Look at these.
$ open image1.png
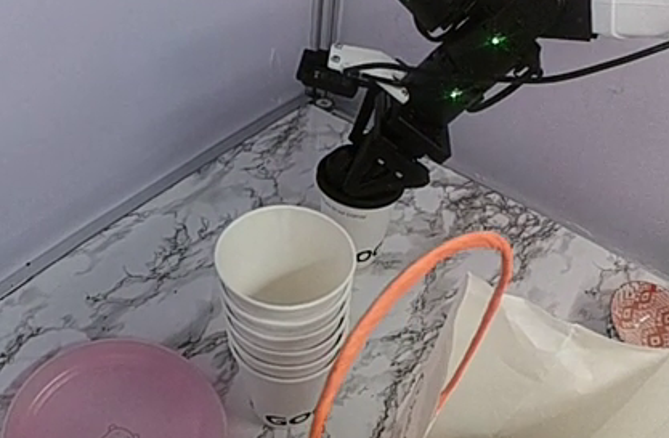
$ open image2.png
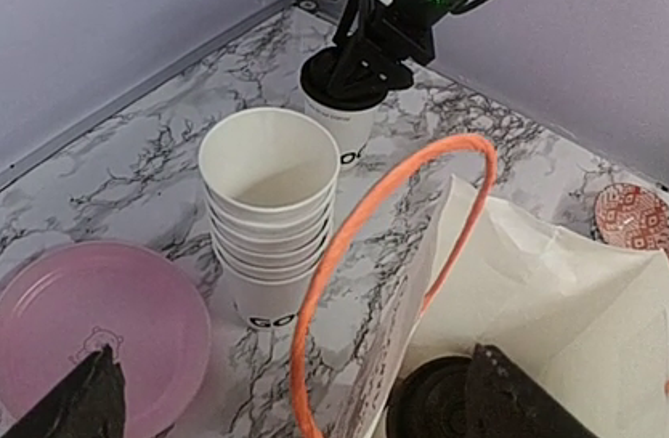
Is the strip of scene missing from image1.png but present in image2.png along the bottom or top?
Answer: bottom
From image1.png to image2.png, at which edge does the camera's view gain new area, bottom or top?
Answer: bottom
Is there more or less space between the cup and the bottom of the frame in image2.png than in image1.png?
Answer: more
